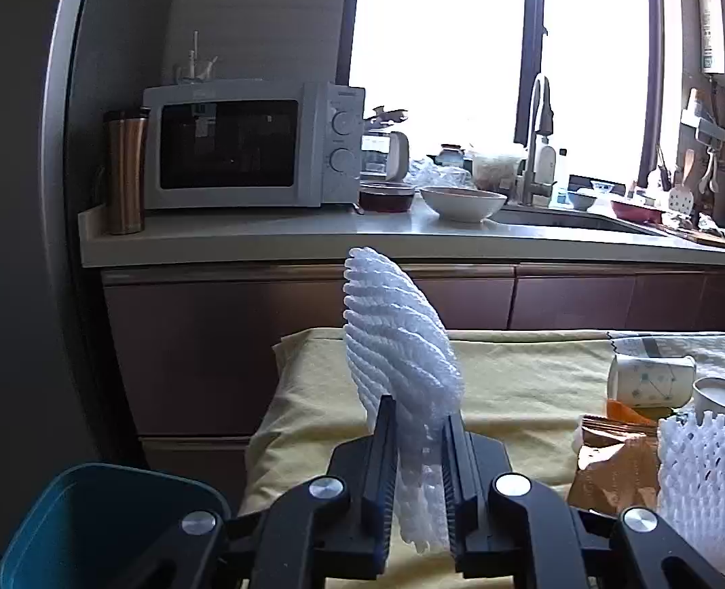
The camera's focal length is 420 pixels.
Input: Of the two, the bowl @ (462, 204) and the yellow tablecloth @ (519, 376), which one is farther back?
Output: bowl
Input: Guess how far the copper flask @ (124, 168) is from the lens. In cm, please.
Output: 57.0
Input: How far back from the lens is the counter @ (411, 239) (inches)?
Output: 26.0
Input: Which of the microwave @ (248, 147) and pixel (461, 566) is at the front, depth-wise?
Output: pixel (461, 566)
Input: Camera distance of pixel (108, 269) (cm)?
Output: 57.8
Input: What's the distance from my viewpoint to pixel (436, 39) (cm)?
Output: 117.8
